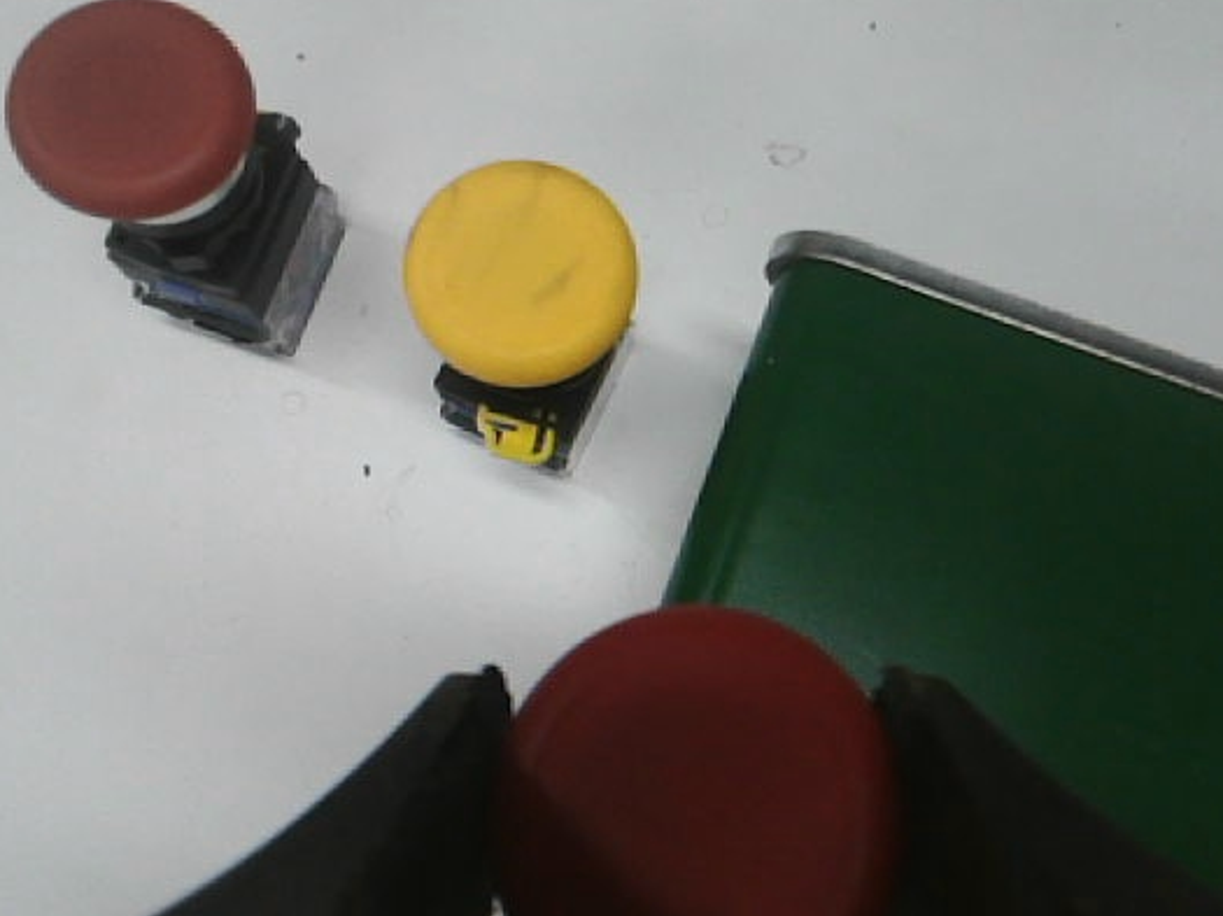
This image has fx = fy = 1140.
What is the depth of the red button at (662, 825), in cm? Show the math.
Real size ≈ 3.8 cm
Edges: (497, 825), (895, 825)
Size in the image = 895 − 497 = 398 px
Distance from the camera = focal length × real size ÷ size in the image = 1140 × 3.8 ÷ 398 = 10.9 cm
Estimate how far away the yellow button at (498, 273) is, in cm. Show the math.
Real size ≈ 3.7 cm
Edges: (406, 273), (637, 273)
Size in the image = 637 − 406 = 231 px
Distance from the camera = focal length × real size ÷ size in the image = 1140 × 3.7 ÷ 231 = 18.3 cm
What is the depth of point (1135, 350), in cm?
19.4
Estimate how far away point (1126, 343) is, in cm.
19.4
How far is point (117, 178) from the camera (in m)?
0.182
